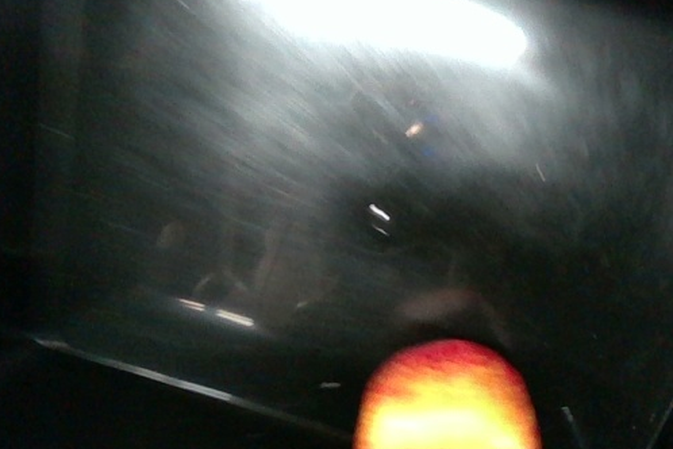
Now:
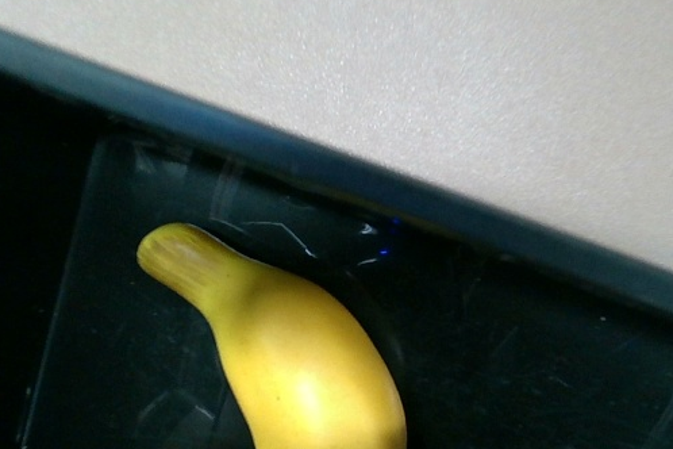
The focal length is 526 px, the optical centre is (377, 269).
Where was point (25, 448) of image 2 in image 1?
[66, 138]
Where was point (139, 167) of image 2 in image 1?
out of view
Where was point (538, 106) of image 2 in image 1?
out of view
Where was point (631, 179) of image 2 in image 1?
out of view
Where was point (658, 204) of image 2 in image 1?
out of view
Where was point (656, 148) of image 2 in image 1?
out of view
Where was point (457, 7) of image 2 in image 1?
out of view
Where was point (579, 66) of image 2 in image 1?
out of view
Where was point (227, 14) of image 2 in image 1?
out of view
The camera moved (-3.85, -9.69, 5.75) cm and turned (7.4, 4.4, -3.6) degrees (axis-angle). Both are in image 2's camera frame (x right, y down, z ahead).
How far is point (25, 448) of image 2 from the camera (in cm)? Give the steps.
Match in image 1: (66, 138)
Lens distortion: small
Corrected for the turn = (66, 138) rotated by (-7.4, -4.4, 3.6) degrees = (25, 183)
Disparity in y = 183 - 448 = -265 px
Pixels from centre = 183 - 269 = -86 px
Depth = (focal length * move down - pixels from centre * move ahead) / disparity = (526 * (-9.69) - (-86) * 5.75) / (-265) = (-5096.94 - (-494.5)) / (-265) = -4602.44 / (-265) = 17.4 cm
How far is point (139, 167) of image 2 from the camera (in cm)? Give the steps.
Match in image 1: out of view, so can't triangulate
Estimated depth: about 15.4 cm
